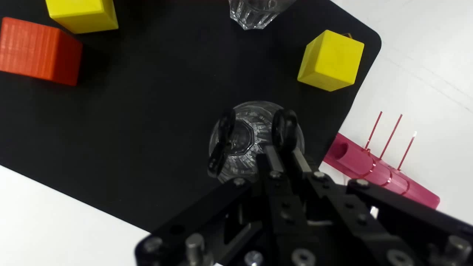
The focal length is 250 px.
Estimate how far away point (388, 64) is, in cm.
34.9
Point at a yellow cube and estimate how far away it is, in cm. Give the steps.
Position in the image: (334, 51)
Opposite edges: (304, 53), (357, 69)
Span in pixels = √((357 − 304)² + (69 − 53)²) = 55 px
Real span ≈ 6.5 cm
Distance from the camera = focal length × real span ÷ span in pixels = 250 × 6.5 ÷ 55 = 29.5 cm
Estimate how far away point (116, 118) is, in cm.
30.1
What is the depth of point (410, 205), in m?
0.10
